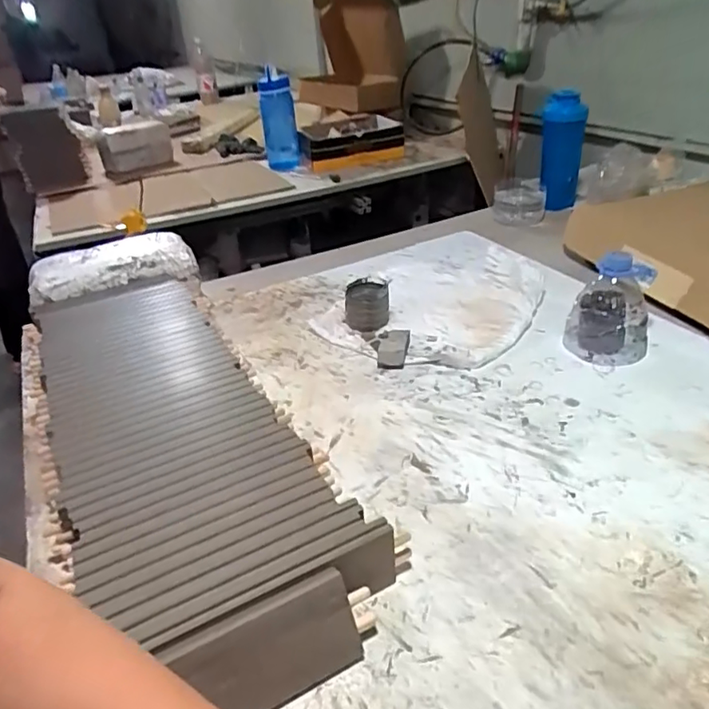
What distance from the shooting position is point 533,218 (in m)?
1.20

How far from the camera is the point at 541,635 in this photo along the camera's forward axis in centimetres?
43.0

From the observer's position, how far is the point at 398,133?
1902mm

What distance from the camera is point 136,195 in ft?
6.02

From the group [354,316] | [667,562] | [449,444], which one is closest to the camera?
[667,562]

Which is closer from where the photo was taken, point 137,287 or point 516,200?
point 137,287

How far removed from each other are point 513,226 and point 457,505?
0.84 meters

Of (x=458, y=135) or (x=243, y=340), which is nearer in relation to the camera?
(x=243, y=340)

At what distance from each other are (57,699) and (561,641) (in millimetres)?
339

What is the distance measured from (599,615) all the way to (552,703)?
0.273 feet

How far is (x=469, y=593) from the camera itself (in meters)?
0.47

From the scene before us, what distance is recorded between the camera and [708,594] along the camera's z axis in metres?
0.45

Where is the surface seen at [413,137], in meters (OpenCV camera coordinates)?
(0.243, -0.885, 2.319)

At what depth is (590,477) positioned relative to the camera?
564 mm

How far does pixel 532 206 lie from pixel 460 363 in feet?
1.93

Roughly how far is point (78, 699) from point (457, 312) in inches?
27.48

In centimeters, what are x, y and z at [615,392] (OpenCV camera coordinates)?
(30.8, 4.5, 67.0)

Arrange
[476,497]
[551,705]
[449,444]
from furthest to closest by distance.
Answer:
1. [449,444]
2. [476,497]
3. [551,705]

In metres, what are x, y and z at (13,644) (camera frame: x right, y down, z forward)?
(-0.166, 0.141, 0.276)

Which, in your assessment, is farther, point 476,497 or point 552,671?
point 476,497

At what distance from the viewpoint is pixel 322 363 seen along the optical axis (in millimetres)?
807

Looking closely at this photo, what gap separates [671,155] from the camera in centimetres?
114.4

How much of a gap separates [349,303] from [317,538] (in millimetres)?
494
